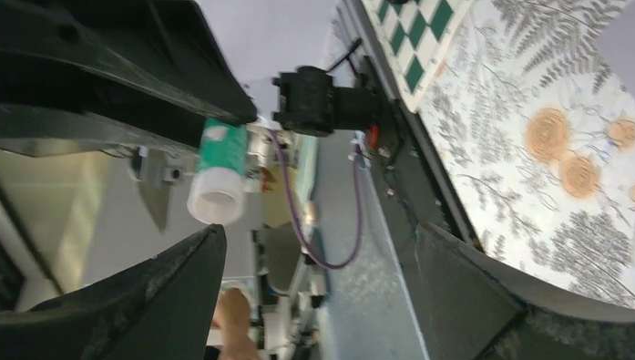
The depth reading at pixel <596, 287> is twenty-five centimetres.
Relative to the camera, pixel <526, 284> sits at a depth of eight centimetres.
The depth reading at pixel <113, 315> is seven centimetres.
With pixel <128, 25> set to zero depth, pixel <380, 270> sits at thirty-seven centimetres.
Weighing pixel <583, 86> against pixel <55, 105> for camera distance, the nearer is pixel <55, 105>.
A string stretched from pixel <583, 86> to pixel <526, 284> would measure twenty-four centimetres.
